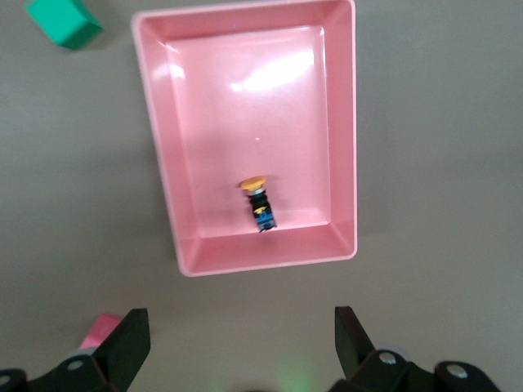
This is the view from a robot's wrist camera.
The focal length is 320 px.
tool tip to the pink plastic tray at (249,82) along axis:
31.2 centimetres
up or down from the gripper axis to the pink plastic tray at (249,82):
up
